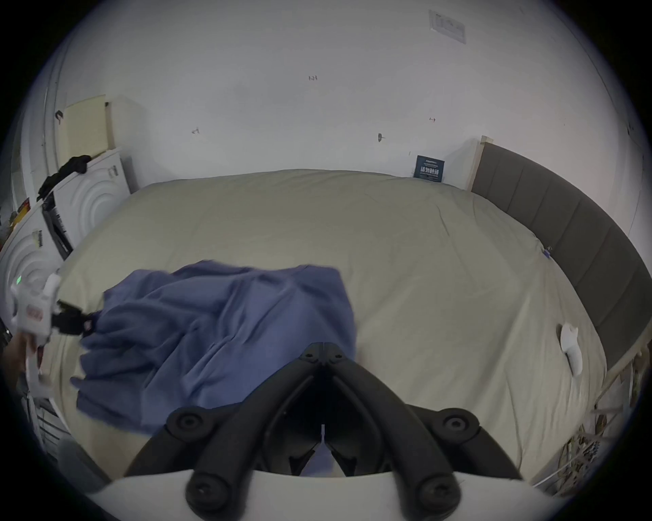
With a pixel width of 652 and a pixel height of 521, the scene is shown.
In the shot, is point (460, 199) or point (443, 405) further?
point (460, 199)

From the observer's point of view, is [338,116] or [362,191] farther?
[338,116]

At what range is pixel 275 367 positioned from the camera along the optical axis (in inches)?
7.13

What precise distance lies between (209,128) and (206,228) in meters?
0.756

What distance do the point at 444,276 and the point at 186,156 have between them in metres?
1.301

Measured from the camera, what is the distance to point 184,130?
0.715 meters

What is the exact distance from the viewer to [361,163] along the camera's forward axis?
897 millimetres

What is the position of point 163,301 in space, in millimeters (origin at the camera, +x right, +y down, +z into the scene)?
(-221, 55, 198)

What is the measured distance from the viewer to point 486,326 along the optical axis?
9.53 inches

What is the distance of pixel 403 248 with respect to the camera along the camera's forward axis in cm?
38.8

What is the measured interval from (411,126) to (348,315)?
990 millimetres

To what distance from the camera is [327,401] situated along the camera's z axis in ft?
0.267

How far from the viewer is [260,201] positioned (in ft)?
1.786

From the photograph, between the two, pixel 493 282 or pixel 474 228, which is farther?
pixel 474 228

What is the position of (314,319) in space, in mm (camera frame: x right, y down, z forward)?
(-13, 66, 210)

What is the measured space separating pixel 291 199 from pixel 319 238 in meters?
0.224

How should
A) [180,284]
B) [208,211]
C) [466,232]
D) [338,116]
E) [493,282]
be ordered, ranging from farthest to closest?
[338,116], [208,211], [466,232], [493,282], [180,284]

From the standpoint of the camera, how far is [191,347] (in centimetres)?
18.3

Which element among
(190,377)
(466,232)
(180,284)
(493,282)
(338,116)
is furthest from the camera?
(338,116)

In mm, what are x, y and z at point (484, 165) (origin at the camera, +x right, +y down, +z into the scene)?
(833, -502, 710)

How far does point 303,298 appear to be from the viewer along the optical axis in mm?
218

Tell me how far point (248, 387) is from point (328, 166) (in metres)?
0.964
